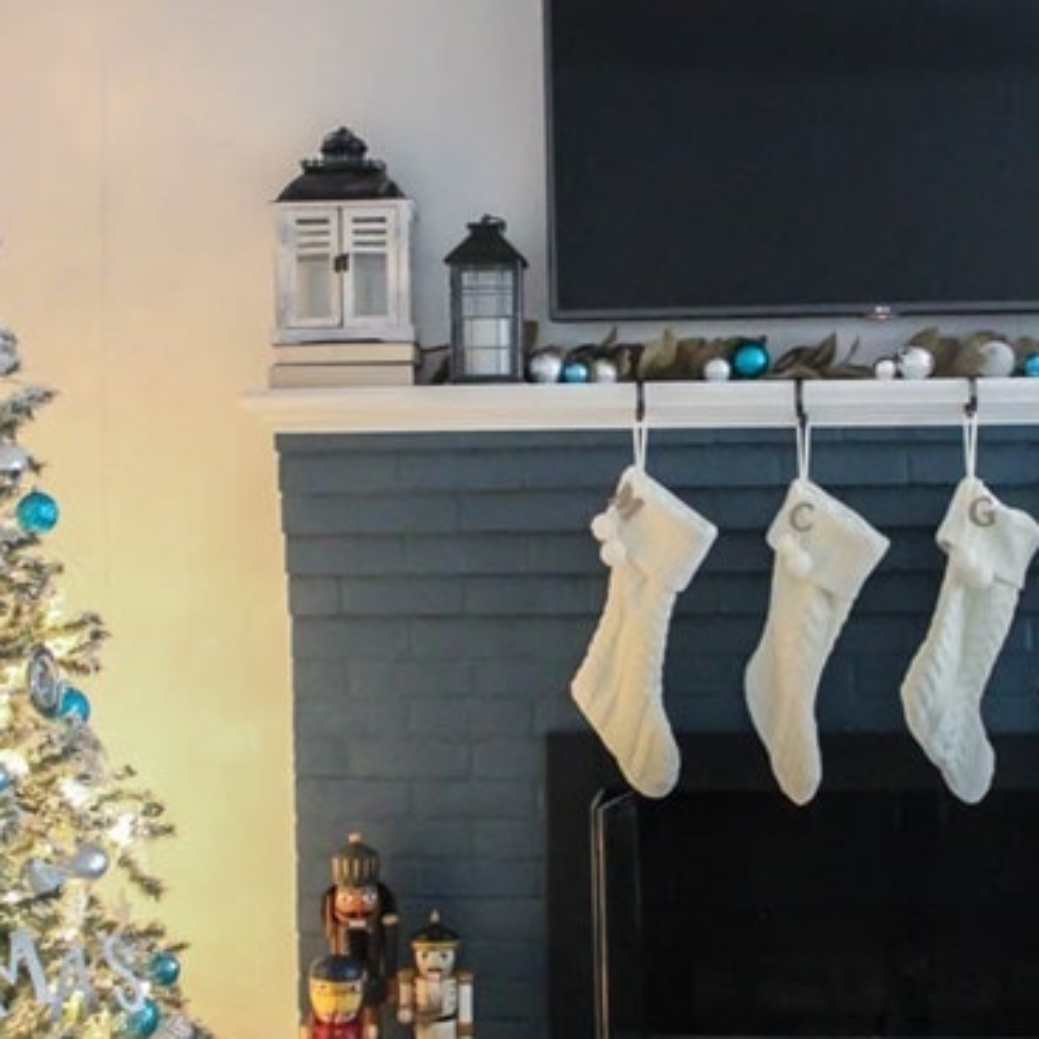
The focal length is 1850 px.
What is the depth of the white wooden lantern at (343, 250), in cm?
288.9
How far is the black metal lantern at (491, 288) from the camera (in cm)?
290.0
